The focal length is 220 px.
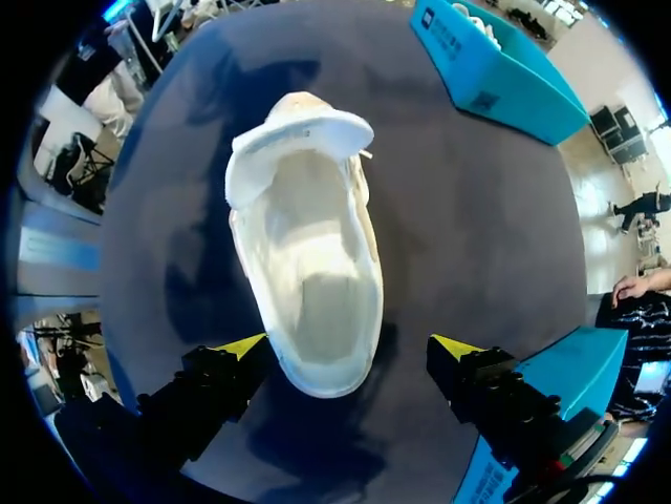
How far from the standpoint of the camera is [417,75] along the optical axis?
0.896 feet

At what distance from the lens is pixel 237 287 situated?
217 mm

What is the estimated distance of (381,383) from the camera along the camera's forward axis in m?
0.219

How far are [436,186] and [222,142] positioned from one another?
288 mm

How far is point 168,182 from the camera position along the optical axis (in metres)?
0.220

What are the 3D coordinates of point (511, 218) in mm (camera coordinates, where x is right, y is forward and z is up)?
(234, 256, 57)

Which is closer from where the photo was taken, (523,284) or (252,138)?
(252,138)

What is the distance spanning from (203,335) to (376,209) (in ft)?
0.821

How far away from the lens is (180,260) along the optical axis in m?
0.212

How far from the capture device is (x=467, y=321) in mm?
235

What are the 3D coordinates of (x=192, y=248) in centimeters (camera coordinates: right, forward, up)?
(-19.0, 21.5, 1.2)

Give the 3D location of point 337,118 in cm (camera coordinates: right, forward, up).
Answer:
(-0.5, 7.1, 5.2)

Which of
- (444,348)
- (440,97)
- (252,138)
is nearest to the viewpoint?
(252,138)

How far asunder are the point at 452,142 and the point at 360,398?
1.163ft

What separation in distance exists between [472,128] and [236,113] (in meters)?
0.360

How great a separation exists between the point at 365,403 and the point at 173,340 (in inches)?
9.92

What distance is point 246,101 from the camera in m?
0.242

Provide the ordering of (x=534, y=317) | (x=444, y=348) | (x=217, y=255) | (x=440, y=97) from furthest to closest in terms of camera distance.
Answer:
(x=440, y=97)
(x=534, y=317)
(x=217, y=255)
(x=444, y=348)

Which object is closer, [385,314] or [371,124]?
[385,314]

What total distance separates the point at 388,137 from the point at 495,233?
19.1 centimetres

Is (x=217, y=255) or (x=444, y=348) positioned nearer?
(x=444, y=348)

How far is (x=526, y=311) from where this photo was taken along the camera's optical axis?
0.800 feet

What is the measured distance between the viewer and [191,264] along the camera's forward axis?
0.214 metres
